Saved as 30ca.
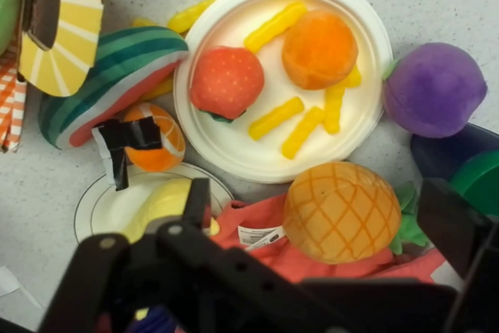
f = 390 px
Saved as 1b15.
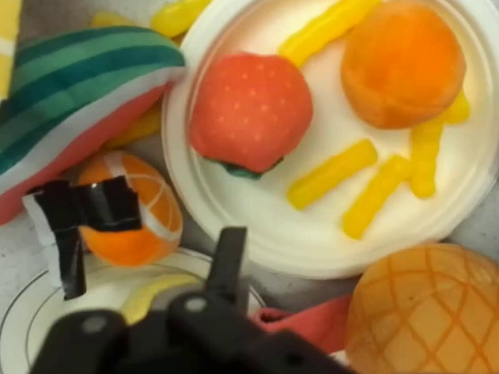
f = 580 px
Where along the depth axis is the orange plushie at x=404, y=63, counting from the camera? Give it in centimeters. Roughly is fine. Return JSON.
{"value_cm": 23}
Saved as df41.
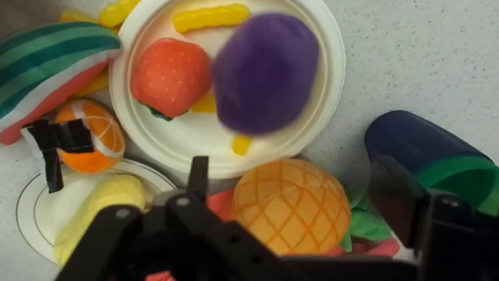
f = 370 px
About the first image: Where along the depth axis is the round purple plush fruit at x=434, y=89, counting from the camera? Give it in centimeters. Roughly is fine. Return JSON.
{"value_cm": 27}
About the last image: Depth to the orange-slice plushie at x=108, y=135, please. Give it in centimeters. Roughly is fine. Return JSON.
{"value_cm": 26}
